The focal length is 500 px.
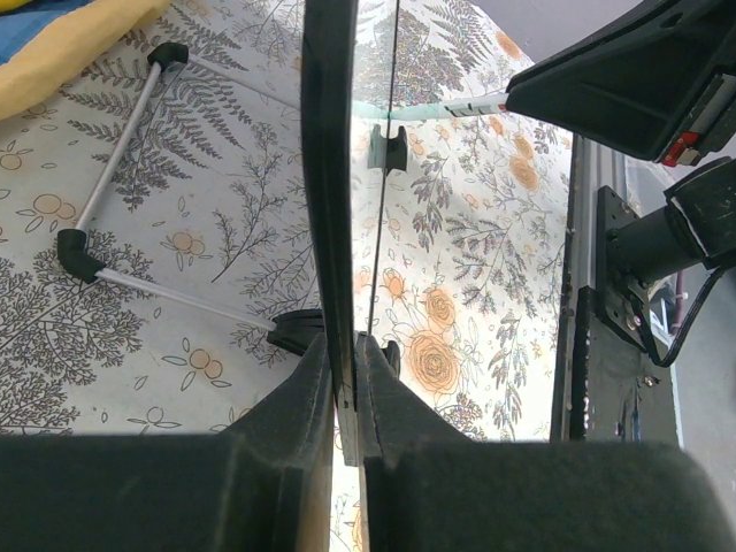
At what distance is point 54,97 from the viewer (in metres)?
0.237

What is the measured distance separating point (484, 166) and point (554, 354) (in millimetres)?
176

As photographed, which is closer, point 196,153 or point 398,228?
point 196,153

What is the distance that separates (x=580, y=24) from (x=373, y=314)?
579mm

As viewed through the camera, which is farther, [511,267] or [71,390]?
[511,267]

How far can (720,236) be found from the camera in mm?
417

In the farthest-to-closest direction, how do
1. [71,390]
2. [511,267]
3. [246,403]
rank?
[511,267], [246,403], [71,390]

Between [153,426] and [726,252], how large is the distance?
18.00 inches

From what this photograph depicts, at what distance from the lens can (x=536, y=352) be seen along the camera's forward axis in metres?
0.375

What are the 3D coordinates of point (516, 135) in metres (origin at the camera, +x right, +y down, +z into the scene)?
(0.153, -0.145, 0.514)

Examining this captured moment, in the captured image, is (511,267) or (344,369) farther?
(511,267)

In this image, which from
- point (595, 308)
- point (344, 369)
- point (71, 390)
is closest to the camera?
point (344, 369)

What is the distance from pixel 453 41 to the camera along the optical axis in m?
0.523

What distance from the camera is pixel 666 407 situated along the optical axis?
44.3 centimetres

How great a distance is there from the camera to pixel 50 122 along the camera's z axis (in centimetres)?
23.0

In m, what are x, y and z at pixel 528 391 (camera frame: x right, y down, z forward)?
(0.113, 0.081, 0.350)

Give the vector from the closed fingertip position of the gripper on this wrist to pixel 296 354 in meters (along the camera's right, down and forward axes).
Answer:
(-0.029, 0.018, 0.093)

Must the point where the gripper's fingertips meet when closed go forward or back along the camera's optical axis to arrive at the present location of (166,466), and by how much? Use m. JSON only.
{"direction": "back", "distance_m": 0.117}

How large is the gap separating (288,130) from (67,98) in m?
0.127

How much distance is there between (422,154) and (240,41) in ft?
0.519

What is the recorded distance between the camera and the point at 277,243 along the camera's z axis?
10.94 inches

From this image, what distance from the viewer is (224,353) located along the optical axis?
9.15 inches

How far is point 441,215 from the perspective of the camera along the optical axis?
380 millimetres

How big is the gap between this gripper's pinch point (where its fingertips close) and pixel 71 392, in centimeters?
12.0

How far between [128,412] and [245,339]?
6.3 centimetres

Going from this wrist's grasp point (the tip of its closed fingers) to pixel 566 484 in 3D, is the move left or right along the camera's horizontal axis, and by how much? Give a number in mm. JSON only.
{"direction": "right", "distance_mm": 19}

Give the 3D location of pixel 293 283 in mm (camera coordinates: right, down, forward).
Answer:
(-41, 4, 272)
